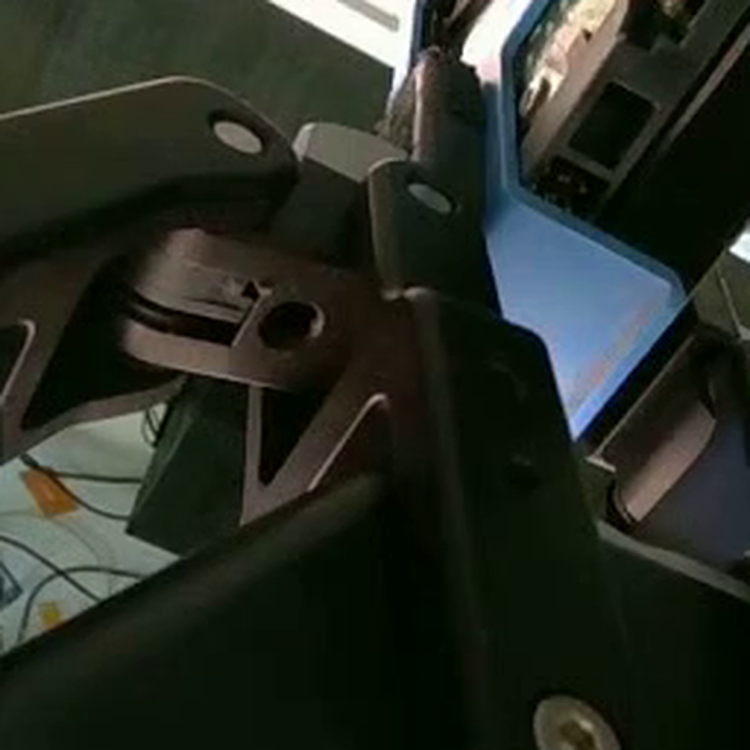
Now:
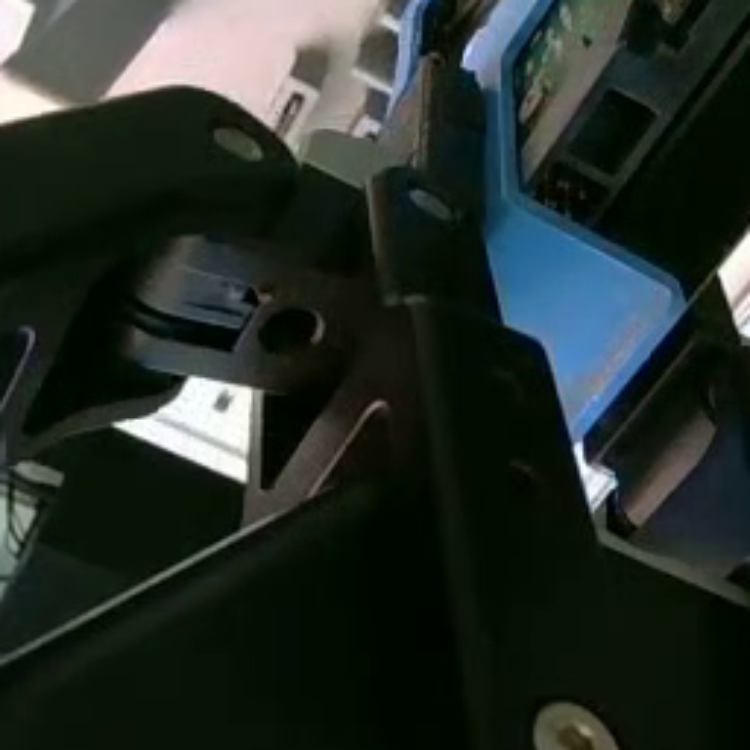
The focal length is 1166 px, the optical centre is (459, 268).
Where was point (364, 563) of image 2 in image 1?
on the gripper
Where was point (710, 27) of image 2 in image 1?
moved
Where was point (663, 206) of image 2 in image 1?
moved
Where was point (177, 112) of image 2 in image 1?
on the gripper
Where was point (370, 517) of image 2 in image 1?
on the gripper
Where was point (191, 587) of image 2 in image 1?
on the gripper
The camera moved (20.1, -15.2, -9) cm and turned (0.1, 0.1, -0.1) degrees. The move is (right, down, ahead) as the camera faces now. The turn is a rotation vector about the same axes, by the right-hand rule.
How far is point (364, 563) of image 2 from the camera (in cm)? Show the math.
Match in image 1: it moves with the camera, so can't triangulate
Depth: about 8.1 cm
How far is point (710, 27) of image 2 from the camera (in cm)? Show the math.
Match in image 1: it moved, so can't triangulate
Depth: about 13.1 cm
